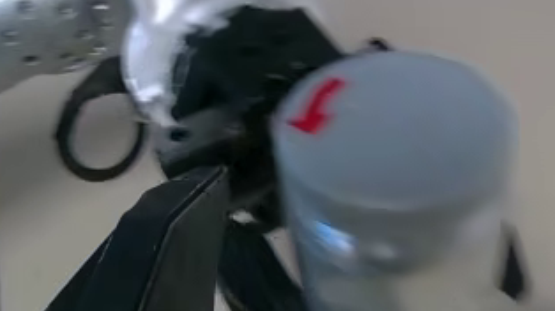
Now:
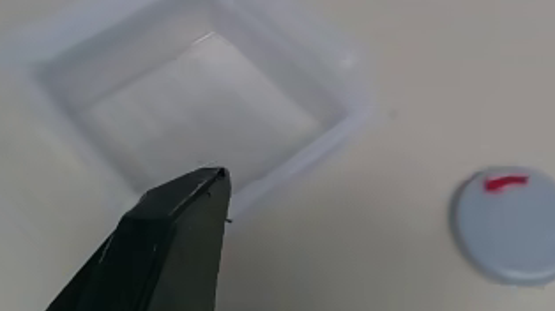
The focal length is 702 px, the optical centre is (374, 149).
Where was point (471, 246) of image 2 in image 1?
out of view
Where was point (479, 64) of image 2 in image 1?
out of view
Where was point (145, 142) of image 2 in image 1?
out of view
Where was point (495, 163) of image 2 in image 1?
out of view
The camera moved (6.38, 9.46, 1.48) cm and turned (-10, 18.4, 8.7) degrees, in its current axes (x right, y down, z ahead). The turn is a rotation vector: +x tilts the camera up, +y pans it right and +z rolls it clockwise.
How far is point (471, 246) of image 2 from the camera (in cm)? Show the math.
Same point in image 1: out of view, so can't triangulate
Depth by eye ≈ 27.4 cm
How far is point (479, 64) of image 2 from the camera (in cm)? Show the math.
Same point in image 1: out of view, so can't triangulate
Depth by eye ≈ 33.0 cm
